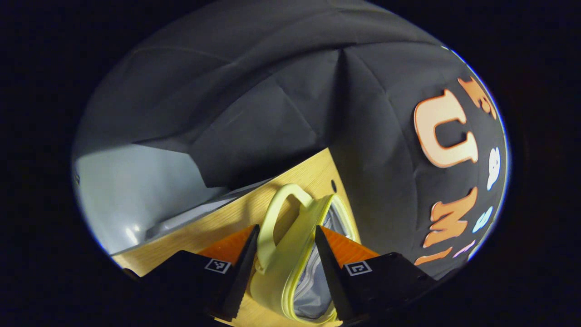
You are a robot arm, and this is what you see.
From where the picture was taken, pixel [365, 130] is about 20 inches away.
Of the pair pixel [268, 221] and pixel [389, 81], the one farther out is pixel [389, 81].
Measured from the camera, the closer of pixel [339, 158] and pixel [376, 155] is pixel [376, 155].
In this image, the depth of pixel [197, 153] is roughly 28 inches.
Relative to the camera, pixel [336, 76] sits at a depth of 18 inches.
